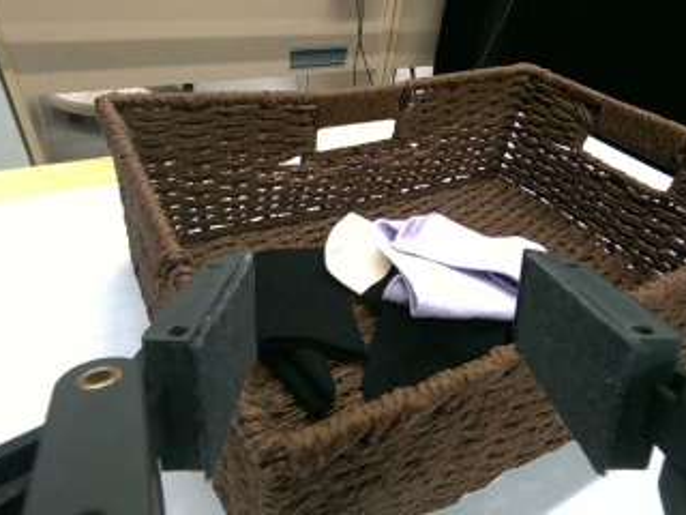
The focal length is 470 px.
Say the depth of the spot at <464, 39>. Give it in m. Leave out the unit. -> 1.573
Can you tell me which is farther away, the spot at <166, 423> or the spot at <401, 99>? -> spot at <401, 99>
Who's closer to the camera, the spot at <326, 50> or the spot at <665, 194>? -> spot at <665, 194>
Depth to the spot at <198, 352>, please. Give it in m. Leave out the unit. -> 0.069
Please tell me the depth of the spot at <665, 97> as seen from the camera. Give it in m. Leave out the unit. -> 1.174
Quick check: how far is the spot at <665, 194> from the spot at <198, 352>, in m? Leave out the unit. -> 0.408
